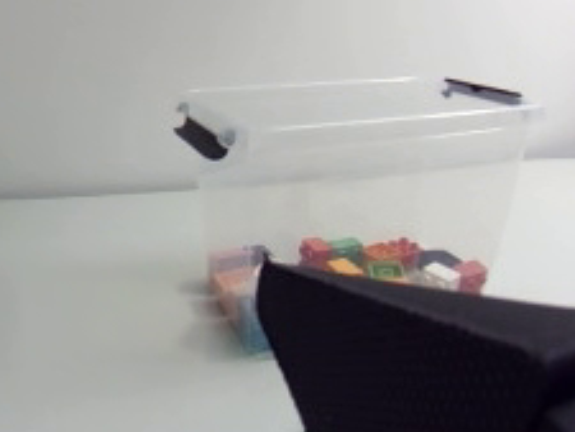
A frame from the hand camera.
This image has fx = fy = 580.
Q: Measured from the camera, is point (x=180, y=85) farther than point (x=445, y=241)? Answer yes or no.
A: Yes.
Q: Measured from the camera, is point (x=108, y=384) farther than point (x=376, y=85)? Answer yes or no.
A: No.
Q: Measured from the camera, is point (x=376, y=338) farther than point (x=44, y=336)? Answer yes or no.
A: No.
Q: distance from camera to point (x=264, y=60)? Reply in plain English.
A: From the viewpoint of this photo, point (x=264, y=60) is 79.8 cm away.
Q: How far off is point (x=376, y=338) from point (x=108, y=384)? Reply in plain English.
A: The segment joining point (x=108, y=384) and point (x=376, y=338) has a length of 34.8 cm.
